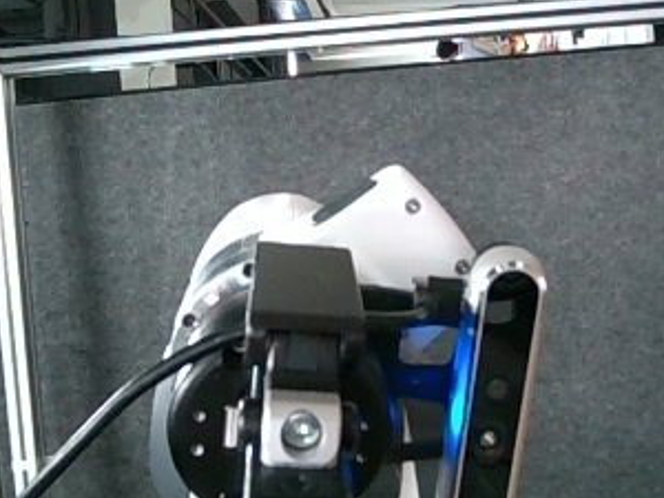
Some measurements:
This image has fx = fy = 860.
Say the depth of the spot at 627,69.
132 cm.
Compute the depth of the spot at 605,244 in camera coordinates.
133 cm.
Work out how much farther the spot at 293,173 lies from the camera than the spot at 392,392 does.
111 cm.
Please tell me the depth of the spot at 600,229 as seen from the camera.
133 cm.
What depth does the camera see the spot at 78,410 at?
149 cm.
what depth is the spot at 623,198 at
133 cm.
